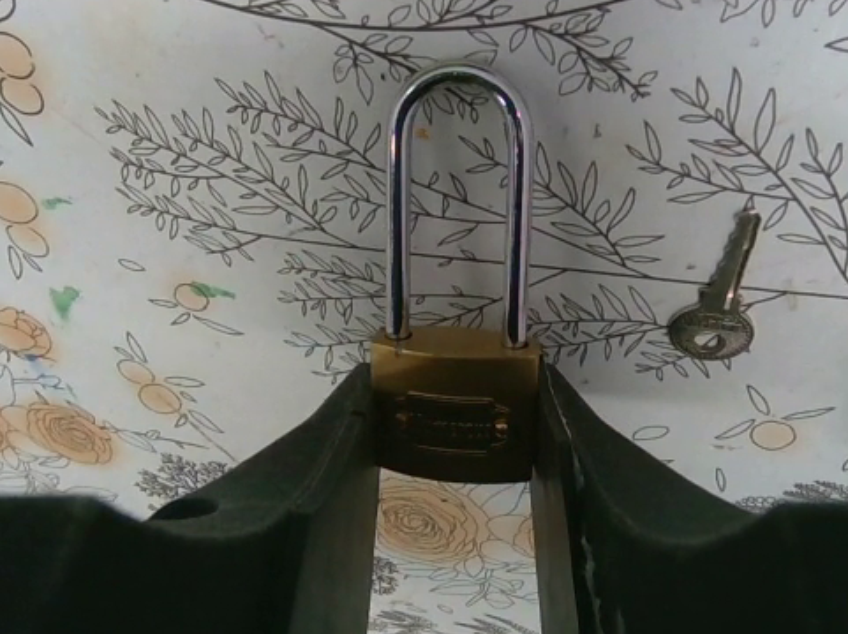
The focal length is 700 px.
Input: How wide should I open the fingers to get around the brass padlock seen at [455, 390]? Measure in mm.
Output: 25 millimetres.
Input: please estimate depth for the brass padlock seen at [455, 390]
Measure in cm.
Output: 12.6 centimetres.
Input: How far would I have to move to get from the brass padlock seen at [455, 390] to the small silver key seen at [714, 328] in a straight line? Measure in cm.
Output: 5.2 centimetres.
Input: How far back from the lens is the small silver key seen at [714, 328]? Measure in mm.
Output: 134 millimetres.
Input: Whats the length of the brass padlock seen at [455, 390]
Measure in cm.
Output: 7.5 centimetres.
